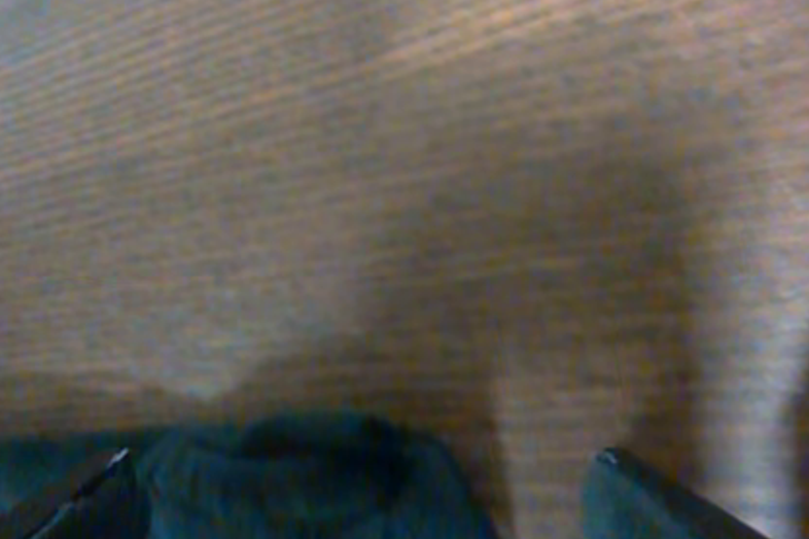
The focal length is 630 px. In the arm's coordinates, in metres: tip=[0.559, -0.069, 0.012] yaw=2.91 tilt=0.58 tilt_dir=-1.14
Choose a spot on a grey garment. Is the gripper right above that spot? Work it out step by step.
Grey garment: pixel (312, 506)
Where the gripper would land: (391, 455)
Offset right in the image ≈ -0.013 m
Offset up in the image ≈ -0.009 m
Image right, in the arm's axes = (cos(yaw), sin(yaw)) = (cos(2.91), sin(2.91)) = (-0.973, 0.230)
Image up, in the arm's axes = (-sin(yaw), cos(yaw)) = (-0.230, -0.973)
Move = offset right × image right + offset up × image up = -0.013 × (-0.973, 0.230) + (-0.009) × (-0.230, -0.973) = (0.015, 0.006) m
Target = tip + move = (0.559, -0.069) + (0.015, 0.006) = (0.574, -0.063) m
Length of the move = √(0.015² + 0.006²) = 0.016 m
Lined up (within 0.02 m)? 0.016 < 0.02, so yes
